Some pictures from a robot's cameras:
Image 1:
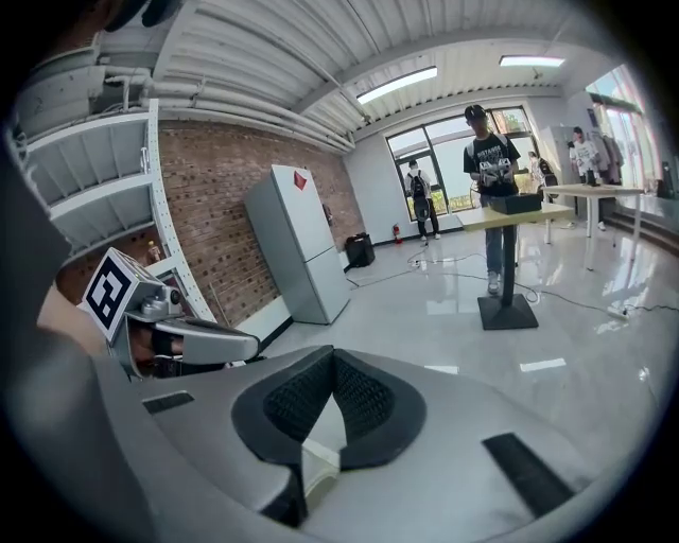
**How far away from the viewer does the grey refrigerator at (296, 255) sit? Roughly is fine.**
That's 1.3 meters.

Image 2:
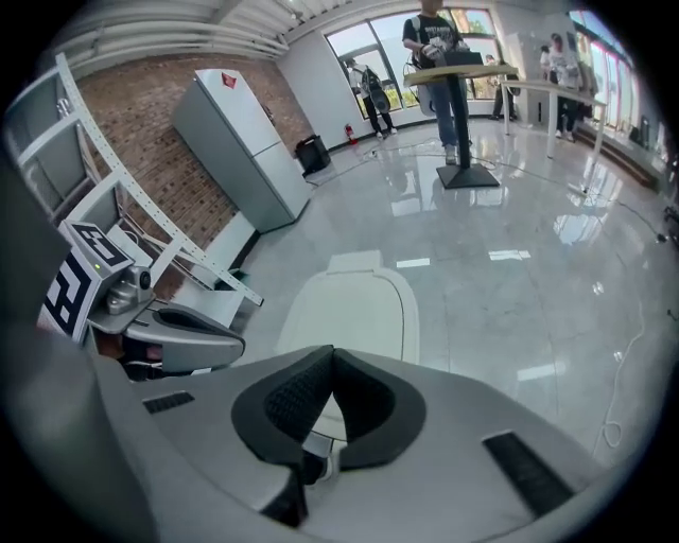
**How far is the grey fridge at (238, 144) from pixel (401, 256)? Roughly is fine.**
Best guess: 1.3 meters.

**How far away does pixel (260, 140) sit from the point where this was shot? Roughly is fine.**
1.0 meters, roughly.

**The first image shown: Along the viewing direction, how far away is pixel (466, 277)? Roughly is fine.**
It's roughly 1.3 meters from the lens.

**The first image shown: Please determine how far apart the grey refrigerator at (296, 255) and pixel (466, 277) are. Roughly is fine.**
1.6 meters or so.

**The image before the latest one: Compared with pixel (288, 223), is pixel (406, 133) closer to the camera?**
no

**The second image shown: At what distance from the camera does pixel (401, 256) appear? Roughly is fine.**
It's about 0.7 meters away.

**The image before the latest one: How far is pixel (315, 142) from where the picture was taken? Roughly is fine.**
The camera is 2.4 meters from pixel (315, 142).

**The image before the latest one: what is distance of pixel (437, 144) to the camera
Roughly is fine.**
I'd say 2.6 meters.

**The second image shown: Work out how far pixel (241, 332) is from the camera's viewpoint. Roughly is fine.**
Pixel (241, 332) sits about 0.9 meters away.

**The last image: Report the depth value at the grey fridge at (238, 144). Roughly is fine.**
0.9 meters.

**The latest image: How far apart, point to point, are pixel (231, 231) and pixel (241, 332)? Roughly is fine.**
It's about 1.0 meters.

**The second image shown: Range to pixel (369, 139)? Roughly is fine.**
Pixel (369, 139) sits about 2.6 meters away.

